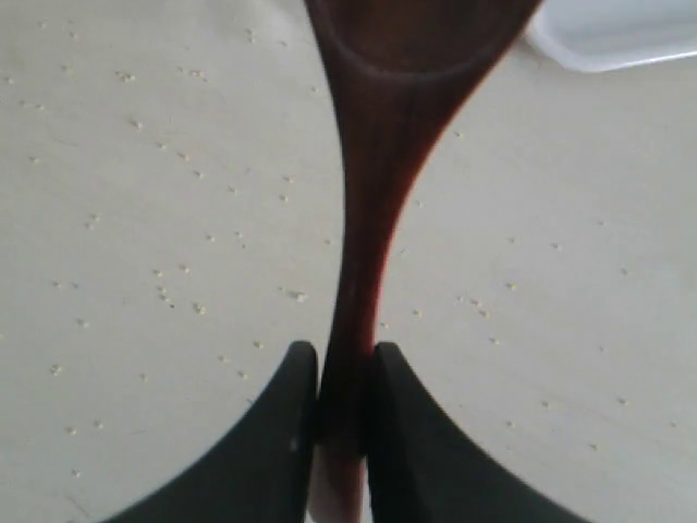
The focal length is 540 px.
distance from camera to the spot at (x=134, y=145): 21.7 centimeters
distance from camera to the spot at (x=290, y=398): 9.0 centimeters
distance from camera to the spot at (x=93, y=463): 20.0 centimeters
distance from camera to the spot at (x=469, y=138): 23.0 centimeters
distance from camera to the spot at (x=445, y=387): 21.5 centimeters
